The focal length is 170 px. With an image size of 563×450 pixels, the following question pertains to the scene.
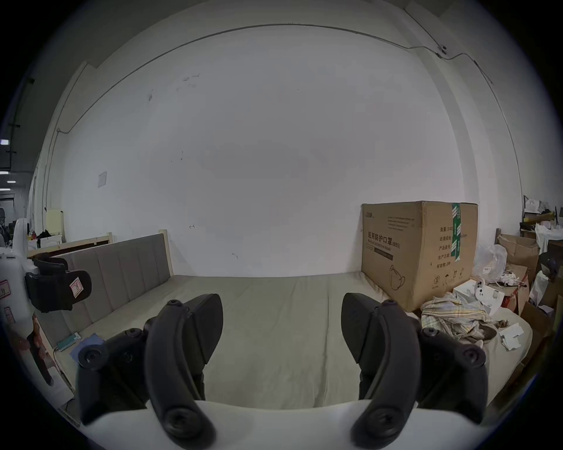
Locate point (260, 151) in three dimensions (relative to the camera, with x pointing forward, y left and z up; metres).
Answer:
(1.088, 0.145, 0.513)

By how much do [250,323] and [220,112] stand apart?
142.8 cm

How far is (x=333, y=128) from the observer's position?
1.045 metres

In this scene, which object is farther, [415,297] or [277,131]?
[277,131]

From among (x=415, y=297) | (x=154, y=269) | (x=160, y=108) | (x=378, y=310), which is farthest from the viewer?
(x=160, y=108)

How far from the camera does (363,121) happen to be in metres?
1.021

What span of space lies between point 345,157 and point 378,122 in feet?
1.524

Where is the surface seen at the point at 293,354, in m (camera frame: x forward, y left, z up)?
(0.440, -0.040, -0.423)

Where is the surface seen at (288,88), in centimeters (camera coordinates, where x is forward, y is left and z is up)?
(103.1, -5.6, 108.3)

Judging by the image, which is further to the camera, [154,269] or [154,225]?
[154,225]

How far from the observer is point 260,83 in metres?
1.035

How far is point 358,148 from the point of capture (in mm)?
1049

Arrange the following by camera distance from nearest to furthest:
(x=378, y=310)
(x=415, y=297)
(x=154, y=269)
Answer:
(x=378, y=310) → (x=415, y=297) → (x=154, y=269)

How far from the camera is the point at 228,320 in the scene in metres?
0.637

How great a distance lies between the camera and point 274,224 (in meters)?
1.128

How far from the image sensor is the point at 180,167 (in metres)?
1.114

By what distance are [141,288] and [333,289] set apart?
121.3cm

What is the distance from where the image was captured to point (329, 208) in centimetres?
110.6

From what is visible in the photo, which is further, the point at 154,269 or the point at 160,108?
the point at 160,108

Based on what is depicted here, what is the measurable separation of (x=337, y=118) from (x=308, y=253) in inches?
40.31

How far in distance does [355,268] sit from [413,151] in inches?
42.64

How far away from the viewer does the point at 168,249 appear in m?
1.158

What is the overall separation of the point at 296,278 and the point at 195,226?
834mm
